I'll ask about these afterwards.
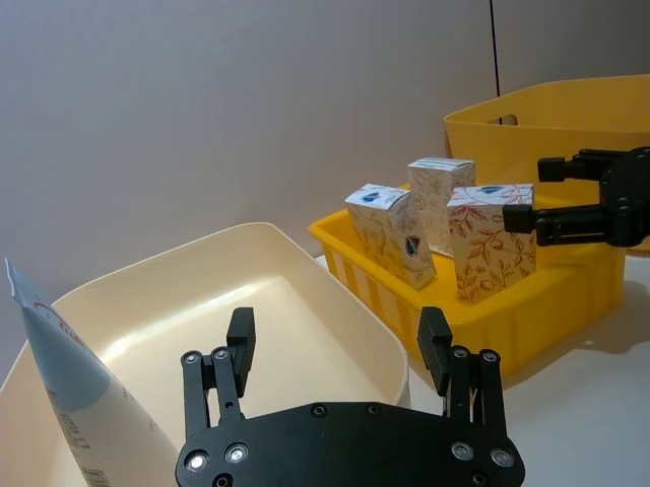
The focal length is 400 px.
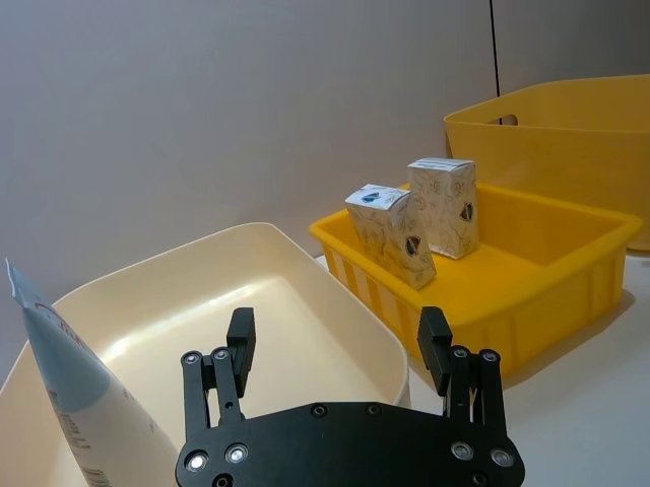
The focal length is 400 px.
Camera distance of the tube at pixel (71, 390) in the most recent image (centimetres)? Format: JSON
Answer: {"estimate_cm": 18}
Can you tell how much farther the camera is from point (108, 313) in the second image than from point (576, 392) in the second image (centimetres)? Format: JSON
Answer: {"estimate_cm": 18}
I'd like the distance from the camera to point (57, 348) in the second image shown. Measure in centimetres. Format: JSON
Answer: {"estimate_cm": 18}
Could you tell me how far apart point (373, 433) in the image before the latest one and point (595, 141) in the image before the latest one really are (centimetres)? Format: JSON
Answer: {"estimate_cm": 35}
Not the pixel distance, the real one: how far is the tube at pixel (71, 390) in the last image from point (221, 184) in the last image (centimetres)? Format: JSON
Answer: {"estimate_cm": 31}
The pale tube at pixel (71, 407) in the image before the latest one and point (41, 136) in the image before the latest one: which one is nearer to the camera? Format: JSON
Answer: {"estimate": "pale tube at pixel (71, 407) in the image before the latest one"}
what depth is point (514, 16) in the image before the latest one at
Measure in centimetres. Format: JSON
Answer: {"estimate_cm": 54}
